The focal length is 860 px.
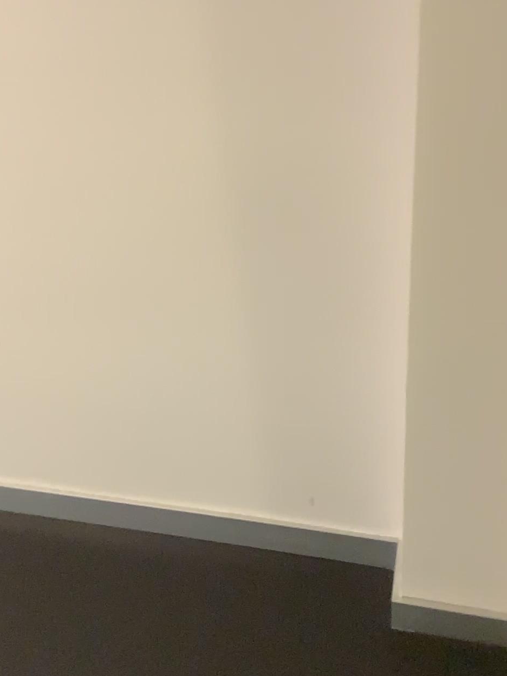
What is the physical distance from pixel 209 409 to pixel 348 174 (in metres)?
0.52

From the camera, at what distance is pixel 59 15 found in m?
1.12

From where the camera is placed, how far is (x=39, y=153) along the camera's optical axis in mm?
1255

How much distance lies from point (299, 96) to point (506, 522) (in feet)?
2.29

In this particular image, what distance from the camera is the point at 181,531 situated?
170 centimetres

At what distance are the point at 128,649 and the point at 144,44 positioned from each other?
40.1 inches

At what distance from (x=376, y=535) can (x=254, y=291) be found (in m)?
0.55

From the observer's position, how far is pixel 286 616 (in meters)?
1.54

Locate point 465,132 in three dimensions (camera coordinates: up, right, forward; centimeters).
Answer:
(22, 23, 94)

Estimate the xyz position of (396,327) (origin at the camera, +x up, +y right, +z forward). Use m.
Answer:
(0.01, 0.21, 1.28)

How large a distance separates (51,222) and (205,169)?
0.92 ft

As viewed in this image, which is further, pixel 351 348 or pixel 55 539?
pixel 55 539

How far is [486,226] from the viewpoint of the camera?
1.00m

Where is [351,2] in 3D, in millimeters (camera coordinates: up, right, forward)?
(384, 113, 1007)

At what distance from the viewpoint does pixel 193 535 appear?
169cm

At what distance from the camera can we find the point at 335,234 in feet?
3.96

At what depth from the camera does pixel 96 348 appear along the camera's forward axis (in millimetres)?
1470

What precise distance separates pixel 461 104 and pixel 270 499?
88cm

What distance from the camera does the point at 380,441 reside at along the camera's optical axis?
143cm
